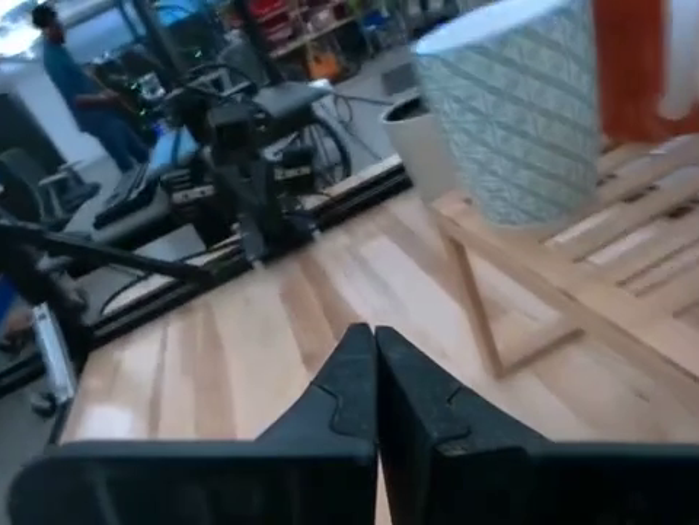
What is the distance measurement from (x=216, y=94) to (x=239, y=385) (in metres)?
0.361

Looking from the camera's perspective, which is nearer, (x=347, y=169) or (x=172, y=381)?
(x=172, y=381)

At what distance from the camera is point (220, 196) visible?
56.1 centimetres

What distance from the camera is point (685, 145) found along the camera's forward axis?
276 millimetres

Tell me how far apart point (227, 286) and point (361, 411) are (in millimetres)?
726

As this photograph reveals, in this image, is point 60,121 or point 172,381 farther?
point 60,121

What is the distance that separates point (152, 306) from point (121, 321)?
56 mm

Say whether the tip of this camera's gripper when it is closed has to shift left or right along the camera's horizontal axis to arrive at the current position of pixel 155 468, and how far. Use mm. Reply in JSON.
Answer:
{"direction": "left", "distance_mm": 20}

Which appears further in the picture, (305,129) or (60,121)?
(60,121)

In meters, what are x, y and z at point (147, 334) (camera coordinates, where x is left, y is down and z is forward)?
(0.319, 0.114, 0.730)

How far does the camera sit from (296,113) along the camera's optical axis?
1092mm

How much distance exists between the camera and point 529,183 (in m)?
0.249

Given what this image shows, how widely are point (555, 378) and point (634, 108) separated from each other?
211 mm

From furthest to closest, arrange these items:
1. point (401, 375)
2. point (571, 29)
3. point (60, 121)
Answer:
point (60, 121)
point (571, 29)
point (401, 375)

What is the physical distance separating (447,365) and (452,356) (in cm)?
1.1

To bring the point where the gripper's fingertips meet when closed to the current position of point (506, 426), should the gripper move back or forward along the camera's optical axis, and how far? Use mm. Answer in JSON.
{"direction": "back", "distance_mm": 46}

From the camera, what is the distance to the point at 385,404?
0.279 feet

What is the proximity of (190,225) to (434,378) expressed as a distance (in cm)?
112.0

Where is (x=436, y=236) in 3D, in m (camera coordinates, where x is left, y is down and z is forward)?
(-0.116, -0.034, 0.644)

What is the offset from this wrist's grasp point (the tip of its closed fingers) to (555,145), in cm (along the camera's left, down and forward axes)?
(-9.6, -7.7, 12.8)

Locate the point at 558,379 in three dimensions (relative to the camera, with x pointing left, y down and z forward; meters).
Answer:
(-0.167, 0.094, 0.384)

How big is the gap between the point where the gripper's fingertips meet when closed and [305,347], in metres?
0.449

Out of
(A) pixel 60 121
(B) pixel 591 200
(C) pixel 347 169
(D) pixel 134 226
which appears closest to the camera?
(B) pixel 591 200

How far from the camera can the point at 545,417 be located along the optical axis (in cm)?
36.0

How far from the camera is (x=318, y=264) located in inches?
27.88

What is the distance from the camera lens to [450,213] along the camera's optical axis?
0.322m

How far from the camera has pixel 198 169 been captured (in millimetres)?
565
